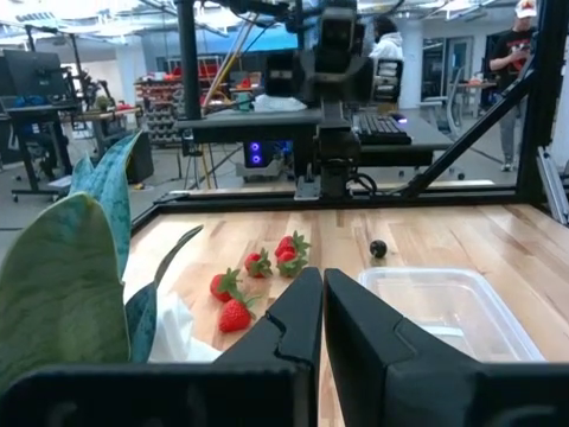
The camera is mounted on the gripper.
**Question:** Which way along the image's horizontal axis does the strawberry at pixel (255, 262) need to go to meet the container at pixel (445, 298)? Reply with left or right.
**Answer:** Right.

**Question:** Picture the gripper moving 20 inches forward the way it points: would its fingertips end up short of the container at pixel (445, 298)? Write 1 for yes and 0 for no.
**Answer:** 0

